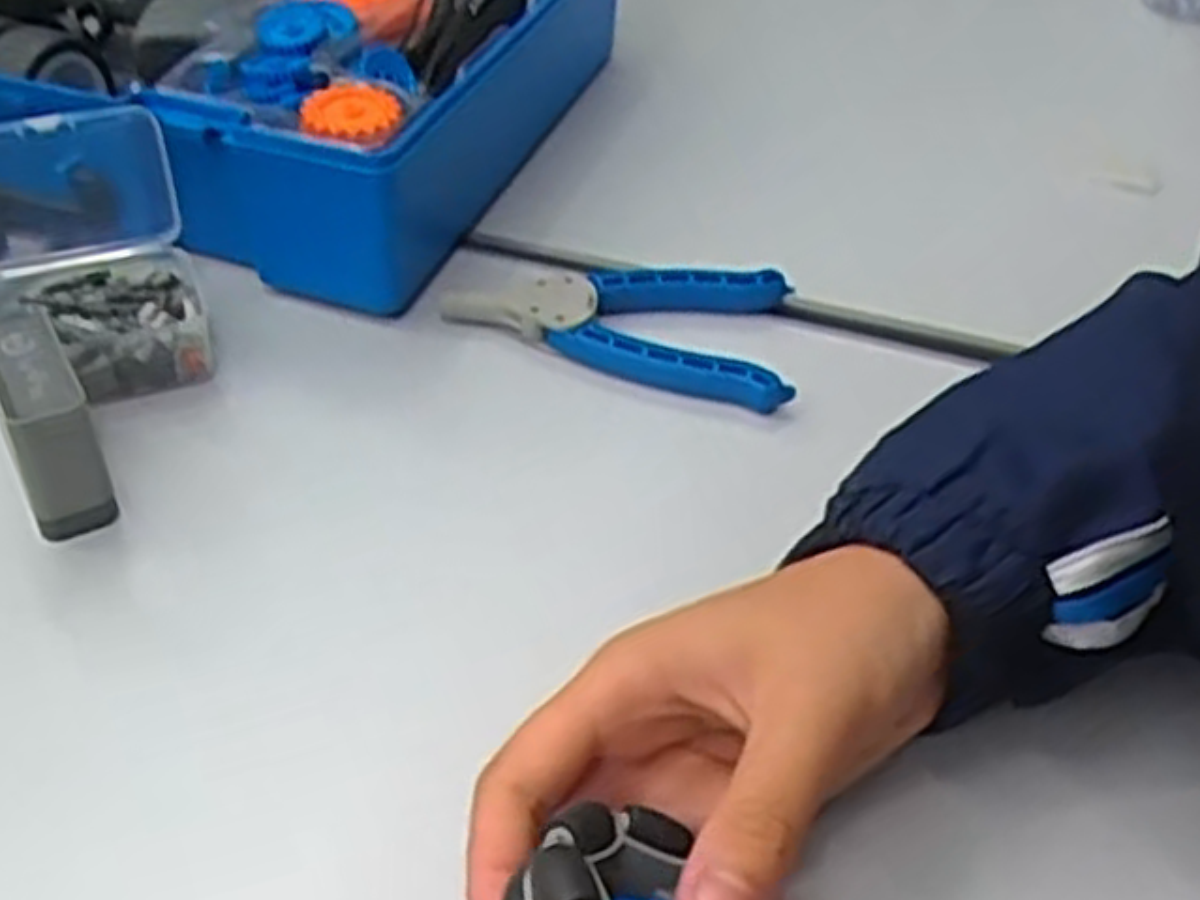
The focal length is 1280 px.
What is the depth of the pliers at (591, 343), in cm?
48.4
